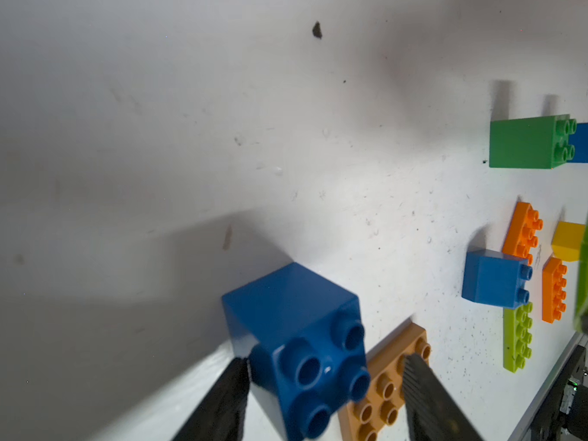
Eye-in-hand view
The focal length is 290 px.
Question: With +z pointing forward from the camera, does the small blue brick seen at (x=291, y=308) have the greater z coordinate compared with the brown brick seen at (x=381, y=394)?
Answer: No

Question: Lowering the maximum range of a depth filter until one of the small blue brick seen at (x=291, y=308) or the brown brick seen at (x=381, y=394) is dropped, which goes first?
Answer: The brown brick

Question: After rotating the picture half a turn, is the small blue brick seen at (x=291, y=308) on the left or right of the brown brick seen at (x=381, y=394)?
Answer: Right

Question: Listing the brown brick seen at (x=381, y=394) and the small blue brick seen at (x=291, y=308) by position from left to right, someone accidentally reversed the order. Which ended up last, the small blue brick seen at (x=291, y=308) or the brown brick seen at (x=381, y=394)?
Answer: The small blue brick

